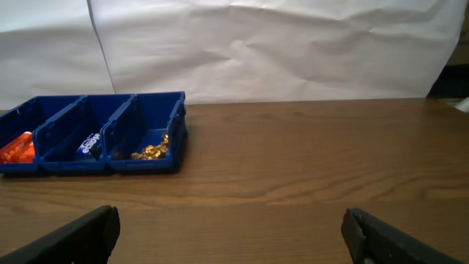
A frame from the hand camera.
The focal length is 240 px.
Input: How far is the blue pack @ 89,151 from the end effector fingertips in cm? Roughly is fine.
Output: 36
